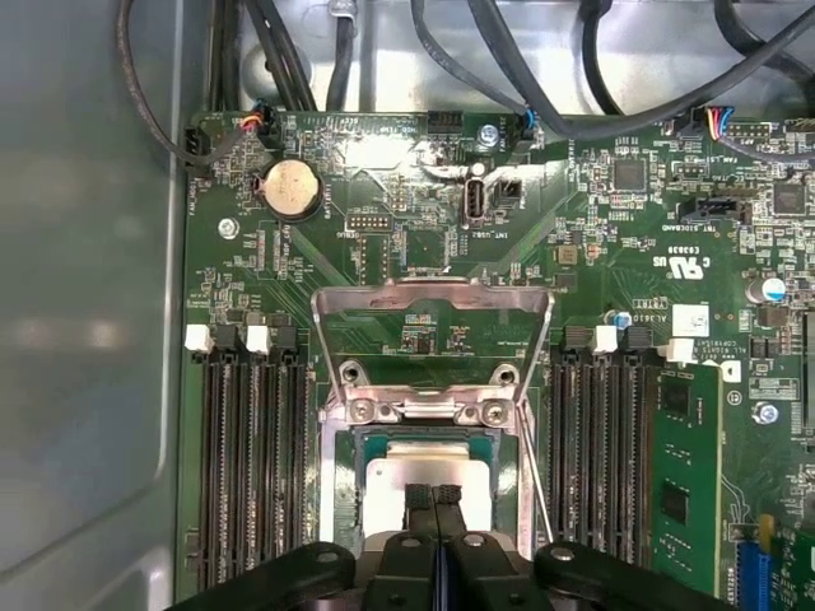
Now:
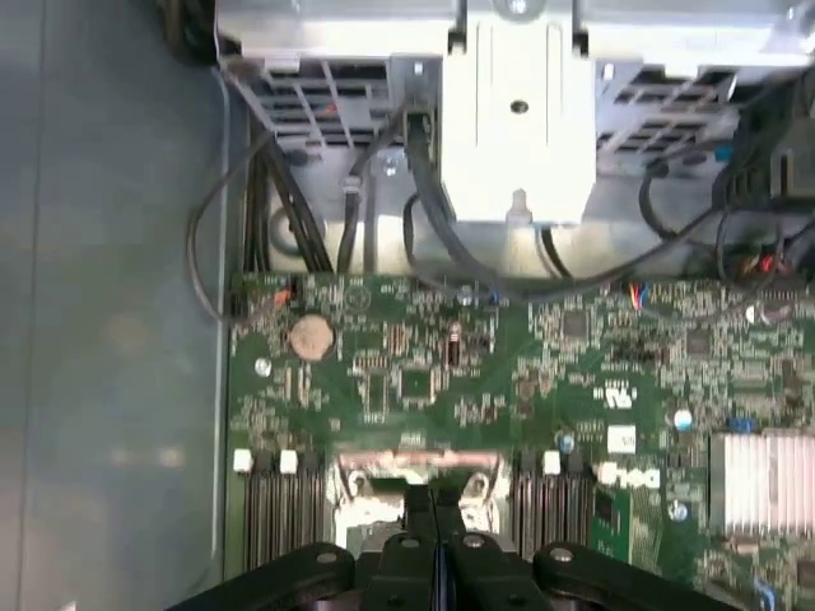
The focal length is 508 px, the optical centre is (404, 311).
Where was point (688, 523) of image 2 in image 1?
[778, 429]
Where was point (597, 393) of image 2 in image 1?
[659, 261]
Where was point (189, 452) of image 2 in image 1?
[121, 312]
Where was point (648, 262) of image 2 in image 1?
[729, 84]
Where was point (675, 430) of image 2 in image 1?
[761, 307]
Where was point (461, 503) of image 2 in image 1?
[484, 398]
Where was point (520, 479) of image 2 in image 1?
[560, 369]
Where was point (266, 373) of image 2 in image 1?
[233, 236]
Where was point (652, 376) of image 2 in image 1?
[729, 239]
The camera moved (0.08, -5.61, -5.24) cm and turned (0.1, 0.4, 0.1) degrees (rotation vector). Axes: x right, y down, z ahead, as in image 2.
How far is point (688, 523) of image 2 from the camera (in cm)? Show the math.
Same point in image 1: (778, 429)
Lens distortion: small
Corrected for the turn = (778, 429) rotated by (-0.1, -0.4, -0.1) degrees = (773, 429)
Shift in y = 429 - 523 = -94 px
Pixels from centre = 429 - 311 = 118 px
Depth = (focal length · move down - pixels from centre · move ahead) / shift = (508 · (-5.61) - 118 · (-5.24)) / (-94) = (-2849.88 - (-618.32)) / (-94) = -2231.56 / (-94) = 23.7 cm
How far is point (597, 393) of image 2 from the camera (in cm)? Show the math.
Same point in image 1: (659, 261)
Lens distortion: small
Corrected for the turn = (659, 261) rotated by (-0.1, -0.4, -0.1) degrees = (654, 262)
Shift in y = 262 - 393 = -131 px
Pixels from centre = 262 - 311 = -49 px
Depth = (focal length · move down - pixels from centre · move ahead) / shift = (508 · (-5.61) - (-49) · (-5.24)) / (-131) = (-2849.88 - 256.76) / (-131) = -3106.64 / (-131) = 23.7 cm
